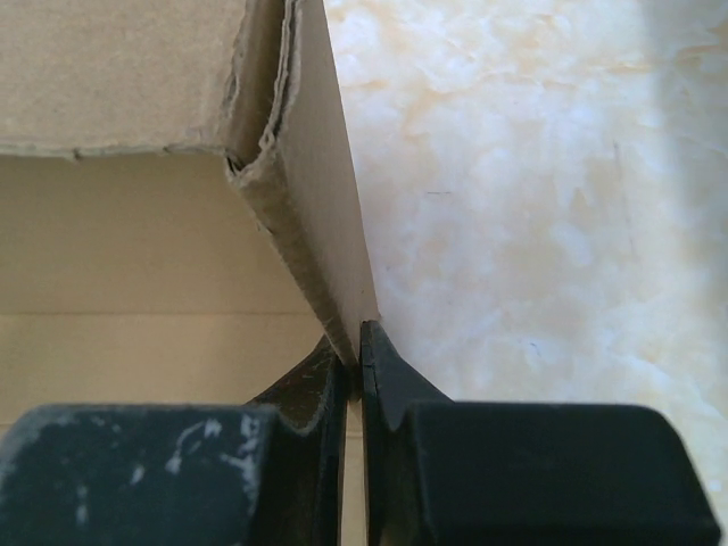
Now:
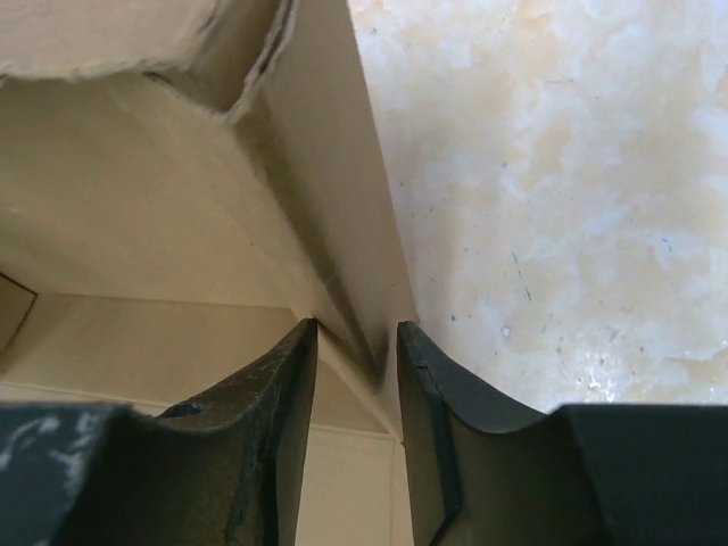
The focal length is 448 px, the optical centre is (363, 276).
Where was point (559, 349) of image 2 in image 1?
hidden
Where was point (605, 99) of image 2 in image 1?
[478, 212]
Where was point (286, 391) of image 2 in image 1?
on the gripper
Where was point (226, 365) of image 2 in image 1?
hidden
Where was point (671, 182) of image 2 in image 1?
[537, 290]
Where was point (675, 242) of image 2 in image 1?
[542, 347]
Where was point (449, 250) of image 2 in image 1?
hidden
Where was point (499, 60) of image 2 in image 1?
[386, 171]
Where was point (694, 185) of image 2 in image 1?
[556, 294]
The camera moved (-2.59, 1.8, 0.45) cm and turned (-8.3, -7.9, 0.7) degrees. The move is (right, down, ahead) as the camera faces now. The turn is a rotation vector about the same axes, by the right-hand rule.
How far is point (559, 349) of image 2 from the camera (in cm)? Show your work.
Same point in image 1: hidden, so can't triangulate
Estimated depth ≈ 21.2 cm
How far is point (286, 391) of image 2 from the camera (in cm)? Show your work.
Same point in image 1: it moves with the camera, so can't triangulate
Estimated depth ≈ 9.3 cm
